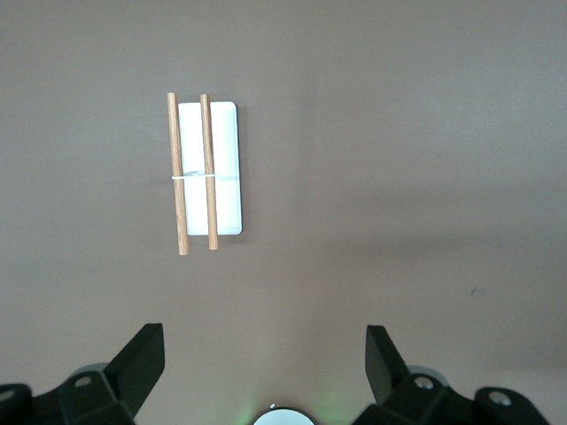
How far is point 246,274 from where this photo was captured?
0.67 m

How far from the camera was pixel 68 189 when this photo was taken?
0.65m

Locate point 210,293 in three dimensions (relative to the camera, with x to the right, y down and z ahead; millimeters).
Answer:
(-150, 153, 678)

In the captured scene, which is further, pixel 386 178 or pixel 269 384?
pixel 269 384

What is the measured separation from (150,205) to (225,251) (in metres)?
0.17

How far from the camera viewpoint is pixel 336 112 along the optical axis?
61.4 cm

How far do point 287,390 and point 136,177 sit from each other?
52.2 centimetres

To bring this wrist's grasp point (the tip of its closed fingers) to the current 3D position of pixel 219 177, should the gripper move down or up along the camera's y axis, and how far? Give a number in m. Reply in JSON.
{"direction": "up", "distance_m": 0.134}

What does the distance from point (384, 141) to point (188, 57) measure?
1.251 ft

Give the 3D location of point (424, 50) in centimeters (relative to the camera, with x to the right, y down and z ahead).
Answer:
(24.1, -29.0, 59.3)

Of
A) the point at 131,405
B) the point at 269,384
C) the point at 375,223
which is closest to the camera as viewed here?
the point at 131,405

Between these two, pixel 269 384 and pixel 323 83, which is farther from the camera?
pixel 269 384

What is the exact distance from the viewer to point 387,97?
60.8cm

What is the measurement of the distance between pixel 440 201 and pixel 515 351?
13.66 inches

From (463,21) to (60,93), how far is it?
726 millimetres

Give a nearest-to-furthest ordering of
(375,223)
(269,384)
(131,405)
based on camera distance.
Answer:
(131,405) → (375,223) → (269,384)

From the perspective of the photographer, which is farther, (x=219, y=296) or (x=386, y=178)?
(x=219, y=296)

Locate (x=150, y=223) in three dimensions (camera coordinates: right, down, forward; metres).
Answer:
(-0.261, 0.014, 0.657)

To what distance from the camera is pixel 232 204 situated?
2.098ft

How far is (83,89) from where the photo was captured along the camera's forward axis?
24.35 inches

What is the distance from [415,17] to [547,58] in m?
0.24

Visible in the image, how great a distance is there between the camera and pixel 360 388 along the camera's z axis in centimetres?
70.4

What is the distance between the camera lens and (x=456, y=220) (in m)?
0.64

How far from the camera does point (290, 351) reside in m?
0.69

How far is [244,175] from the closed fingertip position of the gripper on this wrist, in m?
0.50

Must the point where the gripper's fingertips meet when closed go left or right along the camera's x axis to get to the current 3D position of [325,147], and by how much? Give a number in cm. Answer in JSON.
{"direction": "right", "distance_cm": 8.2}

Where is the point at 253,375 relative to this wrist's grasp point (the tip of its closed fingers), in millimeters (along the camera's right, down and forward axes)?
(-57, 267, 541)
